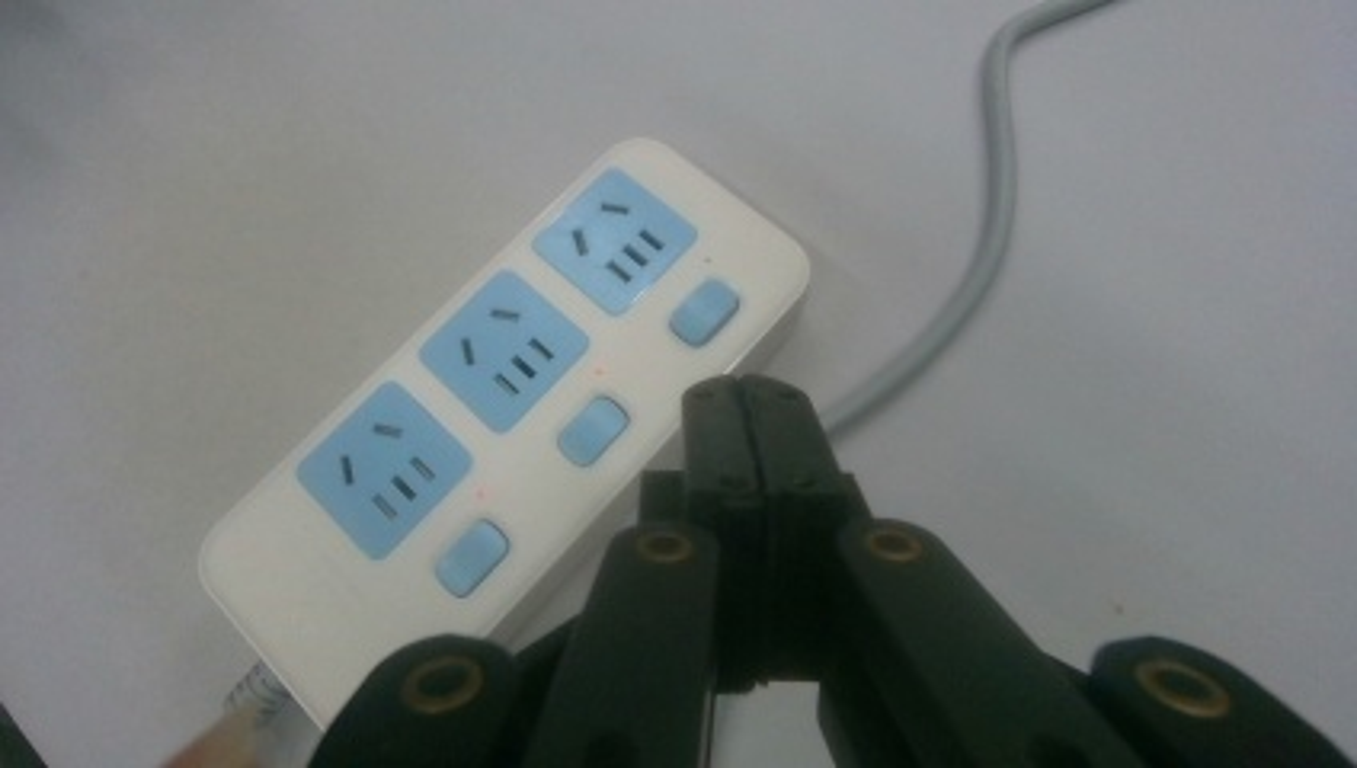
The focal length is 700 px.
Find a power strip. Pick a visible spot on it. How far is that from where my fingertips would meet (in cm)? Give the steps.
Where the fingertips would meet: at (732, 424), depth: about 11.2 cm
Power strip: at (417, 523), depth: about 16.8 cm
Forward = object depth - fingertip depth = 16.8 - 11.2 = 5.6 cm
Right of the fingertips: about -7.2 cm
Down from the fingertips: about 2.7 cm
Straight-line distance = sqrt(forward^2 + right^2 + down^2) = sqrt(5.6^2 + (-7.2)^2 + 2.7^2) = 9.5 cm
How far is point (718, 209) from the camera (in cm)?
19.1
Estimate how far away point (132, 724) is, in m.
0.185
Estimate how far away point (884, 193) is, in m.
0.221
